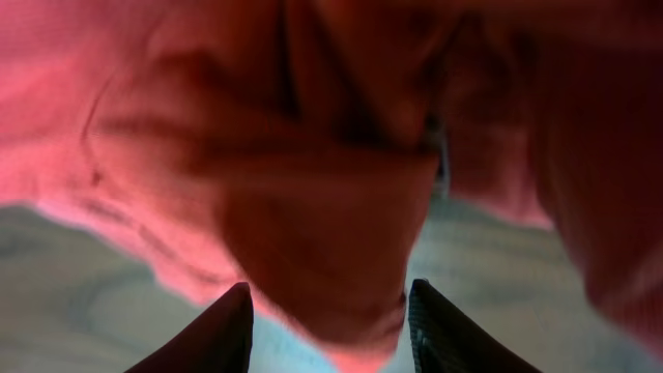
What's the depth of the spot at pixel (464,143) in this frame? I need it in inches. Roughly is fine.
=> Looks like 4 inches.
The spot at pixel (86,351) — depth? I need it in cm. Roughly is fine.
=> Roughly 17 centimetres from the viewpoint.
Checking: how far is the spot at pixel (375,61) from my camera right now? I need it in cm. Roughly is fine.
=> About 9 centimetres.
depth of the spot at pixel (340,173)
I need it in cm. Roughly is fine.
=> About 10 centimetres.
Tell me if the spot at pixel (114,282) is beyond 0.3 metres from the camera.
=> no
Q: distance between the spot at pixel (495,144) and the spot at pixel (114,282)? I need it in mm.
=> The distance is about 156 millimetres.
